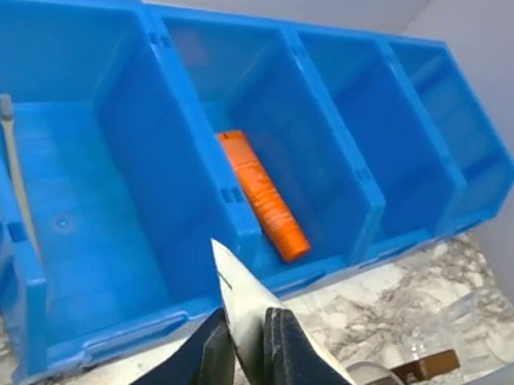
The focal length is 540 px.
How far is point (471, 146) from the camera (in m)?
0.71
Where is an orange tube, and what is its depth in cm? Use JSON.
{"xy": [281, 228], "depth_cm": 51.6}
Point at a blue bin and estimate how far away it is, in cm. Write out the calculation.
Pixel: (456, 113)
Opposite edges: (434, 42), (485, 220)
Size in the image = √((485 − 434)² + (220 − 42)²) = 185 px
True size ≈ 24.0 cm
Depth = focal length × true size ÷ size in the image = 540 × 24.0 ÷ 185 = 70.1 cm
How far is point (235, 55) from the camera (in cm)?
50.9
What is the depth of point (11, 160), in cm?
40.7
